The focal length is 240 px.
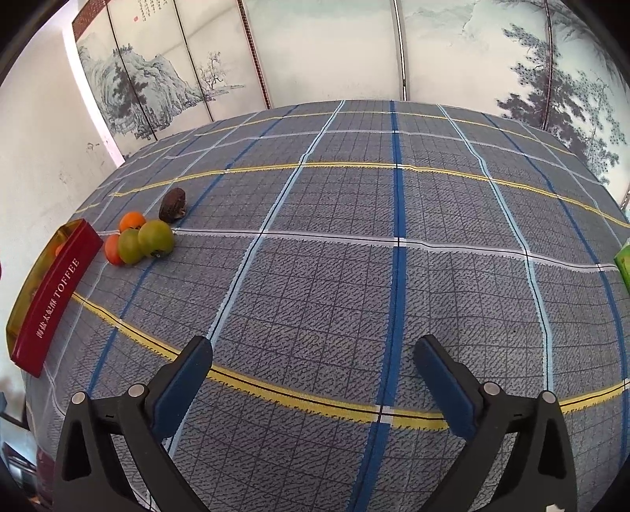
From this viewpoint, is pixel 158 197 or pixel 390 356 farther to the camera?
pixel 158 197

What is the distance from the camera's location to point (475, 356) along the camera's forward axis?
101 millimetres

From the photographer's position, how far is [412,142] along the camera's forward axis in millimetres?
256

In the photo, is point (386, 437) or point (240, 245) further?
point (240, 245)

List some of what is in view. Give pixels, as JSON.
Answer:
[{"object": "tin", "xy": [55, 292]}]

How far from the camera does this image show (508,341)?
100 millimetres

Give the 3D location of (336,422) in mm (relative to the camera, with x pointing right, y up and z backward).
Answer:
(10, -73, -97)

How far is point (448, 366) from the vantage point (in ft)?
0.256

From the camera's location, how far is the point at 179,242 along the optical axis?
0.669ft

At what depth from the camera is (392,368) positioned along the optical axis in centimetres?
10.9

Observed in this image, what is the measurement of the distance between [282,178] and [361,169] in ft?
0.267

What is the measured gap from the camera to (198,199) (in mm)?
250

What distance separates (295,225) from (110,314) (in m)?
0.190

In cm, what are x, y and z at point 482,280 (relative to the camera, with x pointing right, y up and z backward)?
(10.7, -0.8, -12.7)

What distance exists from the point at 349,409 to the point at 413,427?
0.107 feet

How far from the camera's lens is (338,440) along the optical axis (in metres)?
0.091

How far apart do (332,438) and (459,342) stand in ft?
0.267

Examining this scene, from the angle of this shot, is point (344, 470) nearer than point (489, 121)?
Yes
